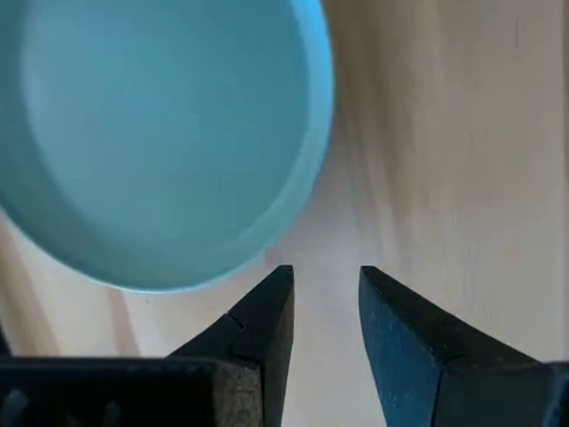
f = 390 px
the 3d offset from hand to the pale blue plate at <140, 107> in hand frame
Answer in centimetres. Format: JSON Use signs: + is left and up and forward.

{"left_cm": 9, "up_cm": 4, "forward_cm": 9}

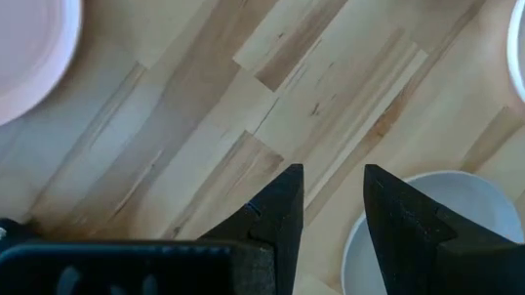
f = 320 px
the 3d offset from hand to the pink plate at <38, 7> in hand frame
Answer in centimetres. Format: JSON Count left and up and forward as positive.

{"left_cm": 21, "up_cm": 6, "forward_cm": 15}

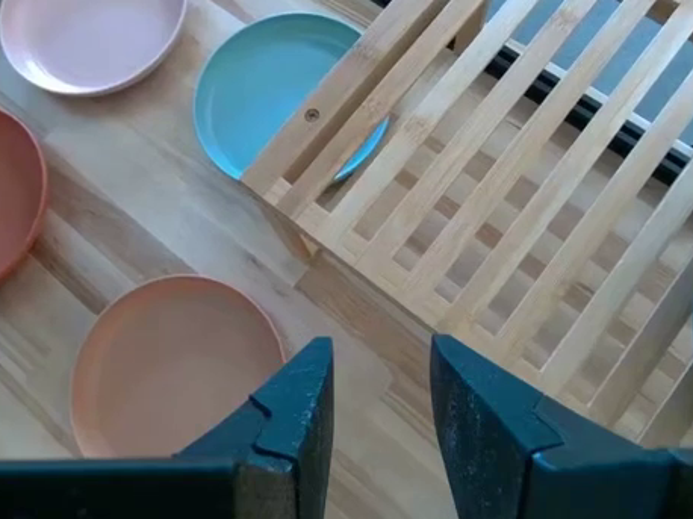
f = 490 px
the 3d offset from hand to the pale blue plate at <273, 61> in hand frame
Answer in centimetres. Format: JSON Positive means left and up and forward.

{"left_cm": 8, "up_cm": 8, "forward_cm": 44}

